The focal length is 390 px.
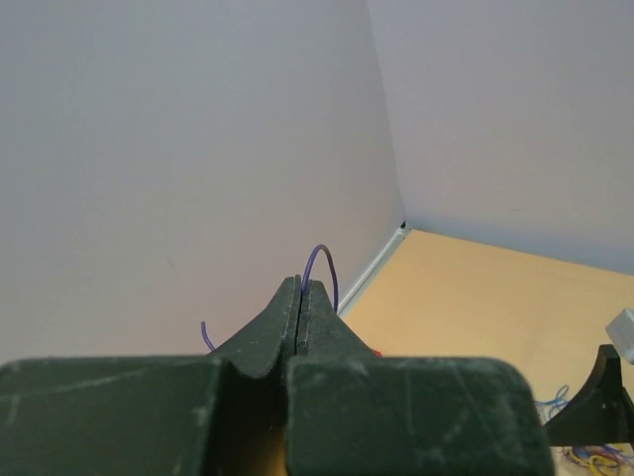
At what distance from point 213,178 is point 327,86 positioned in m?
0.263

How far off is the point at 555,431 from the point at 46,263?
1.695 ft

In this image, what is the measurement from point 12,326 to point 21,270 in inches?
2.21

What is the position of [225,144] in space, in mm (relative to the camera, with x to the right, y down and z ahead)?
(-123, -129, 504)

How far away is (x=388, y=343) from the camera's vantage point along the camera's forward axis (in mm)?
704

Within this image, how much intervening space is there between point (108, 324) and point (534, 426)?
48.9 centimetres

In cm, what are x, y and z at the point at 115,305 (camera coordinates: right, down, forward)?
(-23.4, 7.1, 44.0)

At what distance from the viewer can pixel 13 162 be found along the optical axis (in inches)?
13.07

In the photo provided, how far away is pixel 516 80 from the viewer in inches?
24.12

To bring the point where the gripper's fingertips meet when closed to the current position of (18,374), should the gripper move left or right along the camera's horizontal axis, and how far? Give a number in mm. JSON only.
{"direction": "left", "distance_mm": 21}

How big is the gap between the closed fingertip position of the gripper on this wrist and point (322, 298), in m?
0.031

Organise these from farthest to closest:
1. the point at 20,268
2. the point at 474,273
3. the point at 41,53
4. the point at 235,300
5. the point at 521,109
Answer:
1. the point at 474,273
2. the point at 521,109
3. the point at 235,300
4. the point at 20,268
5. the point at 41,53

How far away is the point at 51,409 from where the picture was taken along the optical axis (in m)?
0.032

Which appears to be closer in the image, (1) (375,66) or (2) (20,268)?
(2) (20,268)

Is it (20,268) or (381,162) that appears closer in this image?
(20,268)

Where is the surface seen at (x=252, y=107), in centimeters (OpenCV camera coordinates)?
(-9.2, -18.4, 52.4)

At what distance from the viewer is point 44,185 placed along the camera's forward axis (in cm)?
35.5

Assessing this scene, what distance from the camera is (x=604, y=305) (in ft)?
2.106

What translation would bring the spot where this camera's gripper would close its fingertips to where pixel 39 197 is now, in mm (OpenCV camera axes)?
(-253, -58, 204)

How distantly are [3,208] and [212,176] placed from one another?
0.733ft

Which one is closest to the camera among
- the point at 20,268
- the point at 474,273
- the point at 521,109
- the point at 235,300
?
the point at 20,268

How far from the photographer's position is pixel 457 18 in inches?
23.84

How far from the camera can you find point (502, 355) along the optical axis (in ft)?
2.054

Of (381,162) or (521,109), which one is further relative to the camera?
(381,162)

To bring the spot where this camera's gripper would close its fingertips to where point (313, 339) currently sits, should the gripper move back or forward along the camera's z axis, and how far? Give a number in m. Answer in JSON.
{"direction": "back", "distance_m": 0.063}

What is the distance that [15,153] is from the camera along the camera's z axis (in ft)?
1.086

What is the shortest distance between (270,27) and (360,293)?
0.521m
